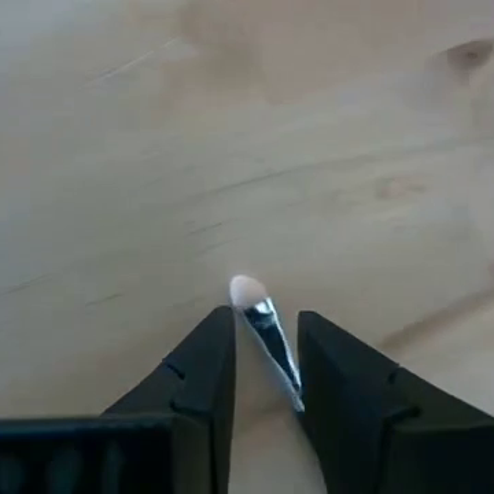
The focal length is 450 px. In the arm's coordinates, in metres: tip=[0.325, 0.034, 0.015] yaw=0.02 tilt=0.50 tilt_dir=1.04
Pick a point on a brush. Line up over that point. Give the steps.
Brush: pixel (250, 301)
Spot straight below the gripper: (260, 325)
Offset right in the picture ≈ -0.002 m
Offset up in the picture ≈ 0.006 m
Picture right, in the arm's axes = (cos(yaw), sin(yaw)) = (cos(0.02), sin(0.02)) = (1.000, 0.020)
Picture up, in the arm's axes = (-sin(yaw), cos(yaw)) = (-0.020, 1.000)
Move = offset right × picture right + offset up × picture up = -0.002 × (1.000, 0.020) + 0.006 × (-0.020, 1.000) = (-0.002, 0.006) m
New position = tip + move = (0.325, 0.034) + (-0.002, 0.006) = (0.323, 0.040) m
Length of the move = √((-0.002)² + 0.006²) = 0.006 m
Lined up before the move (within 0.02 m)? 0.006 < 0.02, so yes
